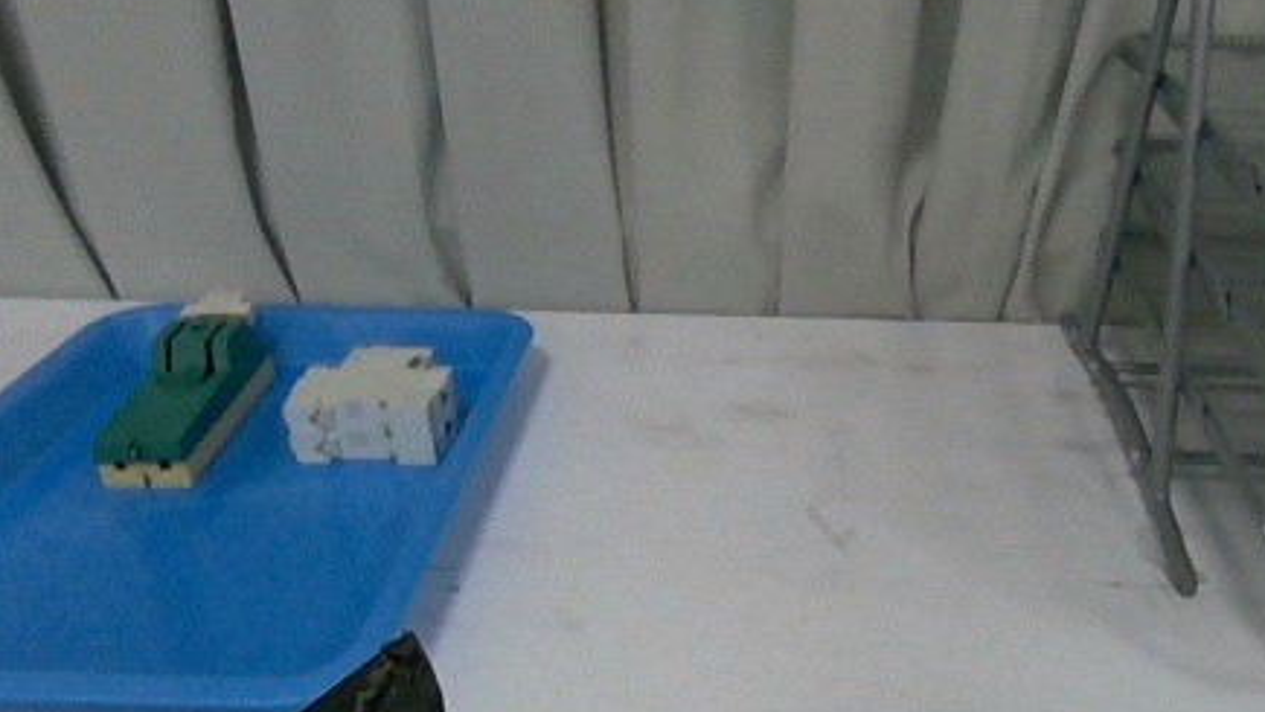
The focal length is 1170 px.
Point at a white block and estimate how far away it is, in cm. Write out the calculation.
Position in the image: (370, 411)
Edges: (283, 406), (458, 406)
Span in the image = 458 - 283 = 175 px
Real span ~ 9.0 cm
Depth = focal length * real span / span in the image = 1170 * 9.0 / 175 = 60.2 cm
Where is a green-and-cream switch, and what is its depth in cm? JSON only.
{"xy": [178, 399], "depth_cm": 63.0}
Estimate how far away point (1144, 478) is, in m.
0.59
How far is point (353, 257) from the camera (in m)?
0.73
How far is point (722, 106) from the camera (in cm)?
67.2
